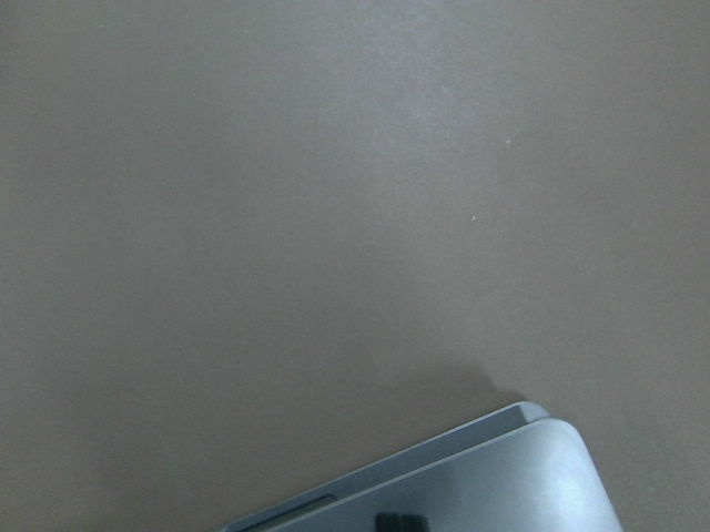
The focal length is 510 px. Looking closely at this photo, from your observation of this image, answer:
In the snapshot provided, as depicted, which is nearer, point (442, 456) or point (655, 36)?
point (442, 456)

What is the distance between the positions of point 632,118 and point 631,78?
0.061 ft

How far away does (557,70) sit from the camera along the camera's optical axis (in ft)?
0.738

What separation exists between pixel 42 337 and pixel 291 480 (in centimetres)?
12.3

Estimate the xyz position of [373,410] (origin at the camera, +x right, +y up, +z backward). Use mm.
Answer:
(7, -59, -205)

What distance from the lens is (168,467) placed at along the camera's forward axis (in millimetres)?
207

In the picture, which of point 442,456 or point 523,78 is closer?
point 442,456

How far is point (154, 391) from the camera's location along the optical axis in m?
0.213

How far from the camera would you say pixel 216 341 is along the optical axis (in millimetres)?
214

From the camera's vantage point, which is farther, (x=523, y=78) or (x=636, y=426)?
(x=523, y=78)

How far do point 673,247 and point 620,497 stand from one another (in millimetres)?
101

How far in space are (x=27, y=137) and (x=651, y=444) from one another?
297mm

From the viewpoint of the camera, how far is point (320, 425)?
206 mm

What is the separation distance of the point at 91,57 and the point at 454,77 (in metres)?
0.169

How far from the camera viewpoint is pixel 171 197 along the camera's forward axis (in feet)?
0.743

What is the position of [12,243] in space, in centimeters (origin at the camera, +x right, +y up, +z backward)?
(-15.3, 0.9, -22.8)

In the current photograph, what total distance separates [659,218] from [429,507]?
0.148 metres

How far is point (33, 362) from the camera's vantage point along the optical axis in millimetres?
218

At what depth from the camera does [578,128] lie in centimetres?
22.0

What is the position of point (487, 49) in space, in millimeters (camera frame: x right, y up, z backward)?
(58, 96, -229)

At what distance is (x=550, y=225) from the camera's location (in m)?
0.213
